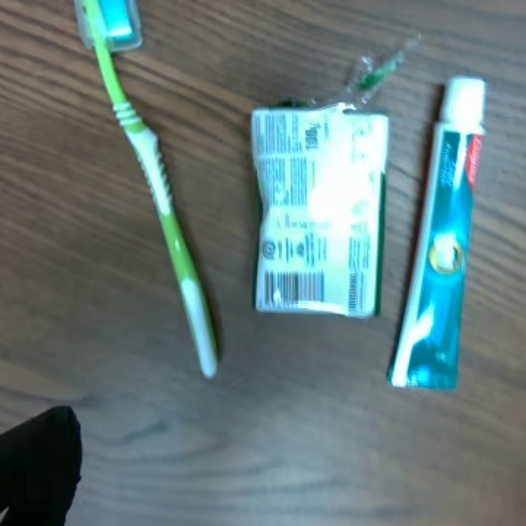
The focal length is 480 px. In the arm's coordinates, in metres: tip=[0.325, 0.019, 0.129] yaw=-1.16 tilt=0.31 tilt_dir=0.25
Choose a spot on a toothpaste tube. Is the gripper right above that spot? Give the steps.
Toothpaste tube: pixel (424, 367)
Going straight down, the gripper lands at: (302, 305)
Offset right in the picture ≈ 0.059 m
Offset up in the picture ≈ -0.034 m
Picture right, in the arm's axes = (cos(yaw), sin(yaw)) = (cos(-1.16), sin(-1.16)) = (0.399, -0.917)
Picture up, in the arm's axes = (-sin(yaw), cos(yaw)) = (0.917, 0.399)
Move = offset right · picture right + offset up · picture up = 0.059 · (0.399, -0.917) + (-0.034) · (0.917, 0.399) = (-0.008, -0.068) m
New position = tip + move = (0.325, 0.019) + (-0.008, -0.068) = (0.317, -0.049) m
Distance to move = √((-0.008)² + (-0.068)²) = 0.068 m
Lined up (within 0.02 m)? 0.068 ≥ 0.02, so no
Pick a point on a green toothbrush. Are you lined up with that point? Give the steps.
Green toothbrush: pixel (142, 136)
Going straight down, the gripper lands at: (302, 305)
Offset right in the picture ≈ -0.069 m
Offset up in the picture ≈ 0.072 m
Picture right, in the arm's axes = (cos(yaw), sin(yaw)) = (cos(-1.16), sin(-1.16)) = (0.399, -0.917)
Picture up, in the arm's axes = (-sin(yaw), cos(yaw)) = (0.917, 0.399)
Move = offset right · picture right + offset up · picture up = -0.069 · (0.399, -0.917) + 0.072 · (0.917, 0.399) = (0.038, 0.092) m
New position = tip + move = (0.325, 0.019) + (0.038, 0.092) = (0.363, 0.111) m
Distance to move = √(0.038² + 0.092²) = 0.100 m
Lined up (within 0.02 m)? 0.100 ≥ 0.02, so no
